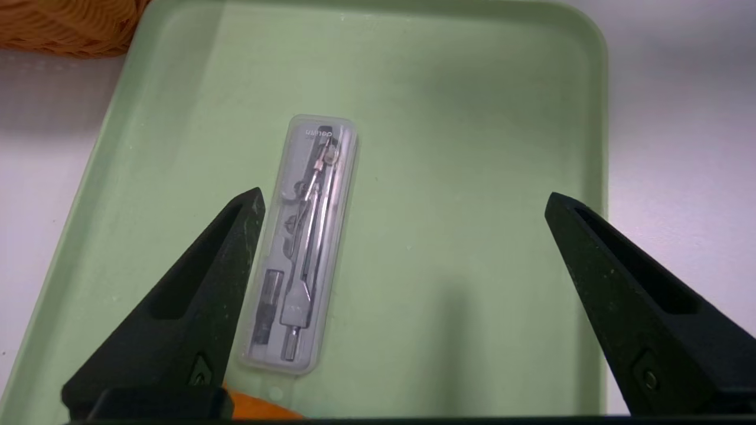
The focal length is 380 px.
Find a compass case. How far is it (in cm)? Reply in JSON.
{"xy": [308, 245], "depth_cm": 18.4}
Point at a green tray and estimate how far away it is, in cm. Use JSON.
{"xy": [473, 118], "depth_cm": 20.6}
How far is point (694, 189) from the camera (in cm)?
18.8
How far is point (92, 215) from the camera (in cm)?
20.5
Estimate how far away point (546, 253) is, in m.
0.18
